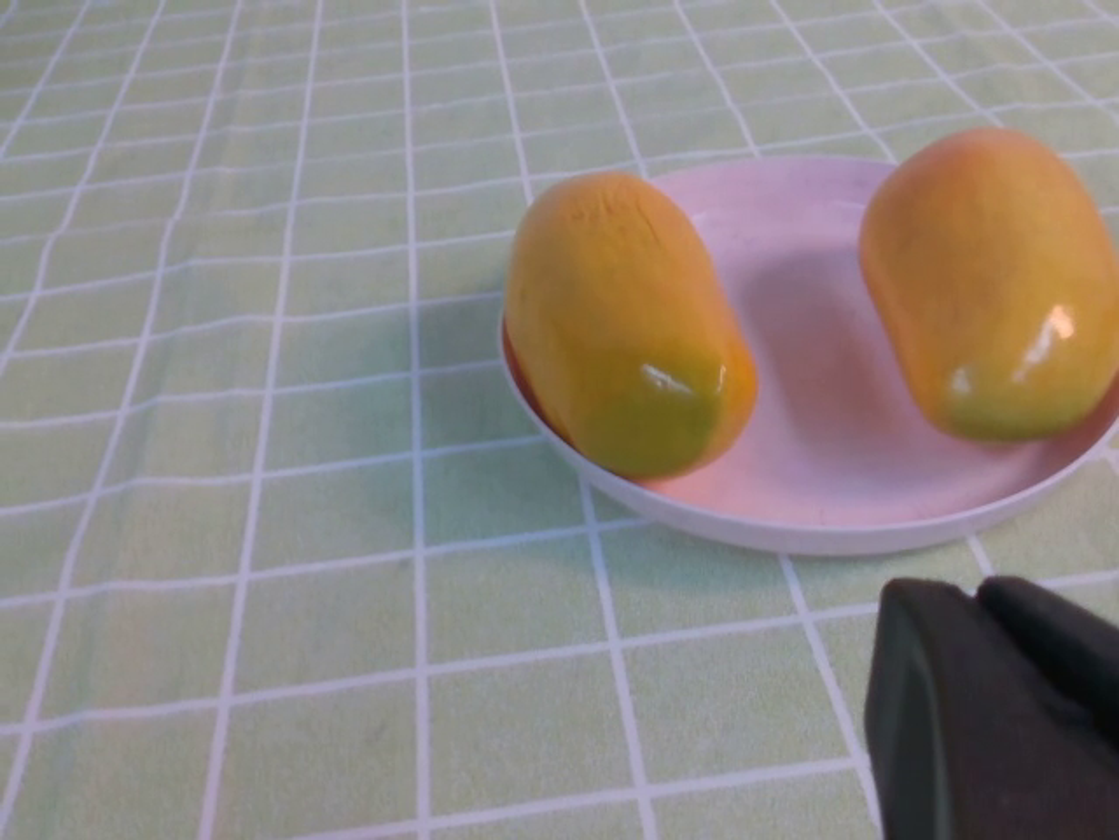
Report the depth value at the fruit located at (x=632, y=354). Measure in inches. Format: JSON
=> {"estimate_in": 11}
Quick one: depth of the pink plate, in inches? Format: JSON
=> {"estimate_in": 12}
Measured side to side, is the fruit located at (x=632, y=354) larger than 1 inch? Format: JSON
=> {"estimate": true}
